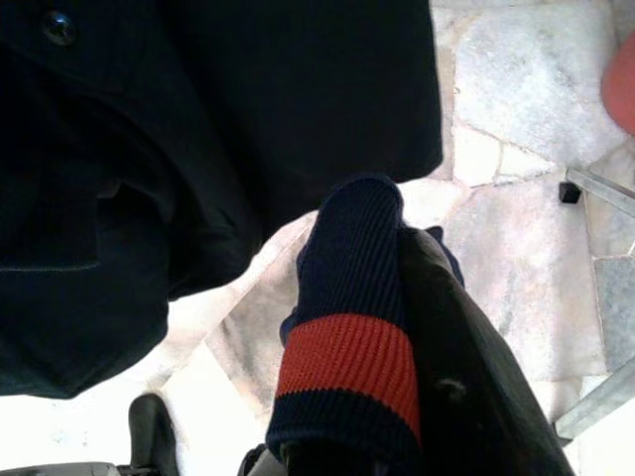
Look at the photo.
How far away does the spot at (393, 327) sit from the point where this was shot? Report lengths in centimetres. Format: JSON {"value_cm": 6.0}
Measure how far the spot at (393, 327) and the spot at (136, 454) are from each other. Report lengths in centimetres. Format: JSON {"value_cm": 77.2}
closest to cam between the spot at (260, 233) and the spot at (202, 383)? Format: JSON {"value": "spot at (260, 233)"}
how far away is the spot at (152, 235) from the spot at (514, 318)
Report lengths in centimetres. Format: JSON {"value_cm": 61.5}
From the camera's point of view, is the spot at (514, 318) or the spot at (152, 235) farther away? Format: JSON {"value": "spot at (514, 318)"}
